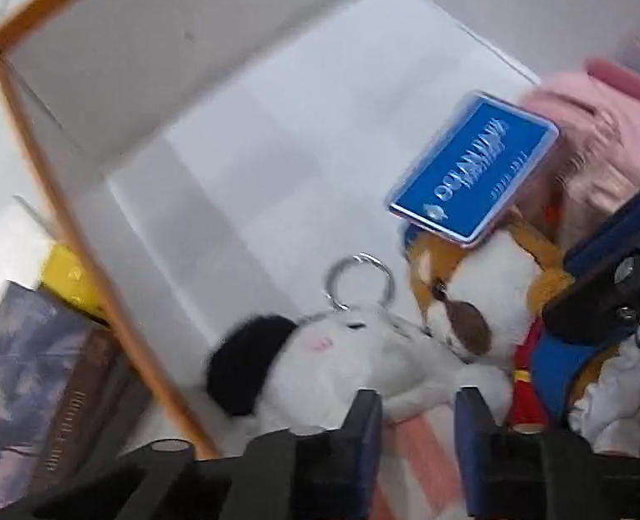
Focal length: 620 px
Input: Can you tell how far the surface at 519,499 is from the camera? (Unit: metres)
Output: approximately 0.092 m
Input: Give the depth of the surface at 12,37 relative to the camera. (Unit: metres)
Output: approximately 0.248 m
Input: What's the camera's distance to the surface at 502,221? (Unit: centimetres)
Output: approximately 20.3 cm
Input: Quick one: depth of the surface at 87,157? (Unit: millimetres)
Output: approximately 325 mm
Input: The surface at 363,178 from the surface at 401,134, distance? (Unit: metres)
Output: approximately 0.032 m
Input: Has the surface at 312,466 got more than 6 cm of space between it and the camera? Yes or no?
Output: yes
